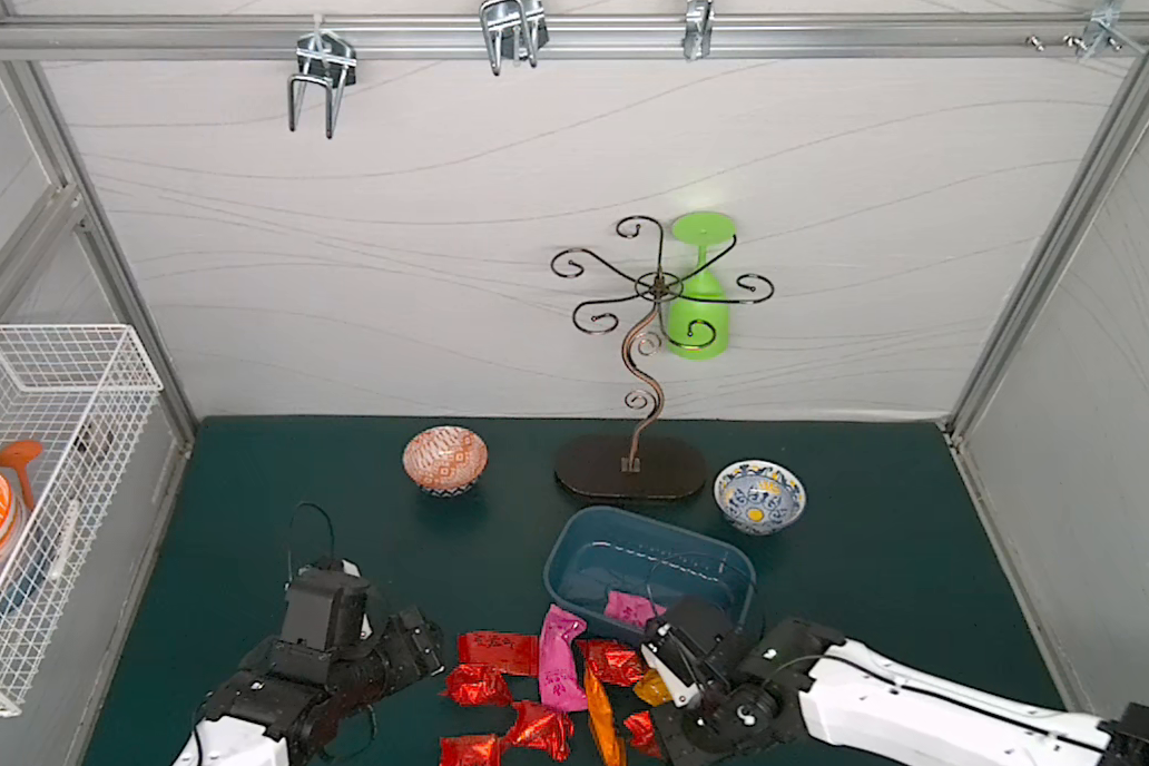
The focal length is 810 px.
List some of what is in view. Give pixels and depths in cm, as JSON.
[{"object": "copper mug tree stand", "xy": [629, 467], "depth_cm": 117.1}, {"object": "blue yellow patterned small bowl", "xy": [766, 497], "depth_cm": 113.5}, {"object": "orange and blue patterned bowl", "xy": [444, 459], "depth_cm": 117.7}, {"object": "orange spoon in basket", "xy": [22, 452], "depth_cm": 76.0}]
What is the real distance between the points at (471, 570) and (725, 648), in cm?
40.4
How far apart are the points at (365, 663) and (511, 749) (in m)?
0.24
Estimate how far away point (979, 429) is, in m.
1.25
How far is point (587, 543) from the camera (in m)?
1.07
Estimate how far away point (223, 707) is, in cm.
58.3
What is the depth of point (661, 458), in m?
1.18
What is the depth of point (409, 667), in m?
0.76
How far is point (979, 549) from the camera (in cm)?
112.2
